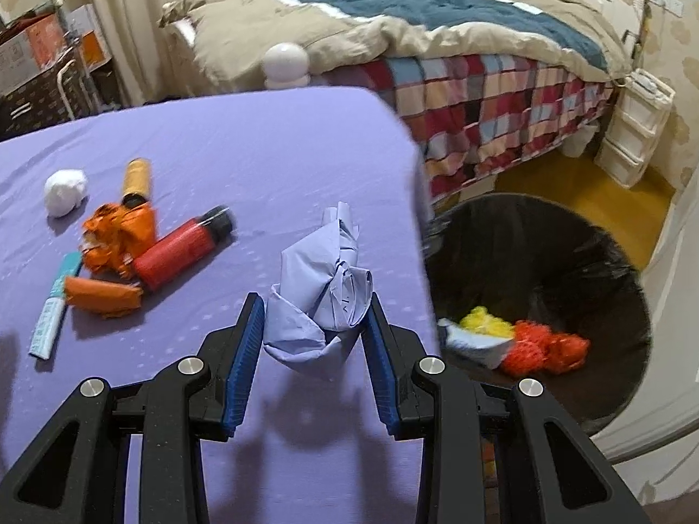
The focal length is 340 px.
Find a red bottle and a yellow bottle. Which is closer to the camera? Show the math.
Red bottle: pixel (181, 245), depth: about 18.6 cm
Yellow bottle: pixel (135, 180), depth: about 23.7 cm
Compare the depths: 18.6 < 23.7
Answer: red bottle
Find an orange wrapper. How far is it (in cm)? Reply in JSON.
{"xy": [119, 234], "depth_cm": 18.3}
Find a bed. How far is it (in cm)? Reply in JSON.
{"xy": [421, 33], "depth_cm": 49.6}
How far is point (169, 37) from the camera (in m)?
1.44
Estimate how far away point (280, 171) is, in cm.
25.9
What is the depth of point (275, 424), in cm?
12.7
